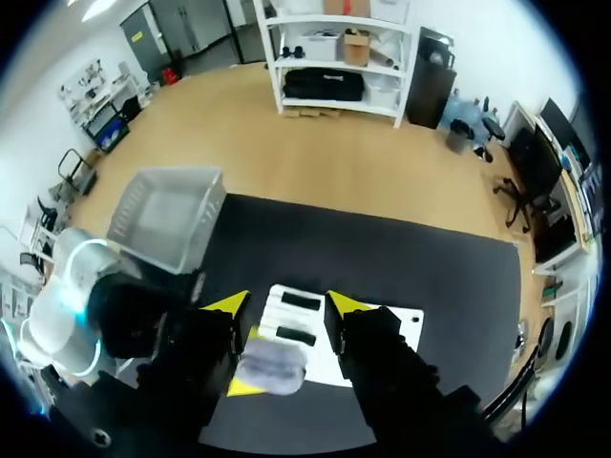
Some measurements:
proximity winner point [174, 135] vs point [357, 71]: point [357, 71]
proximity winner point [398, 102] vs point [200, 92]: point [398, 102]
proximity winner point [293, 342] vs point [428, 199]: point [293, 342]
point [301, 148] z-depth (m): 1.55
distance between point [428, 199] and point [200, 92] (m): 3.28
